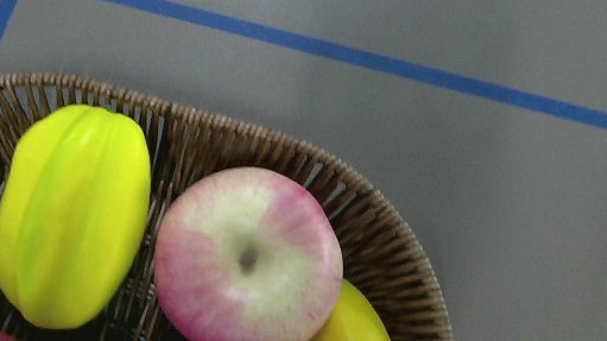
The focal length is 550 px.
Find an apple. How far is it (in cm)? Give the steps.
Location: (248, 257)
Edges: (153, 264), (341, 264)
Size in pixels = 341 - 153 = 188 px
Real size: about 7.6 cm
Depth = focal length * real size / size in pixels = 550 * 7.6 / 188 = 22.2 cm
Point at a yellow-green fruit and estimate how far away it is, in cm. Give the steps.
Location: (73, 213)
Edges: (43, 326), (101, 109)
Size in pixels = sqrt((101 - 43)^2 + (326 - 109)^2) = 225 px
Real size: about 9.6 cm
Depth = focal length * real size / size in pixels = 550 * 9.6 / 225 = 23.5 cm
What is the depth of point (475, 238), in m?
0.301
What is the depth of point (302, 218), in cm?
22.2
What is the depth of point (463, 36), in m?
0.328
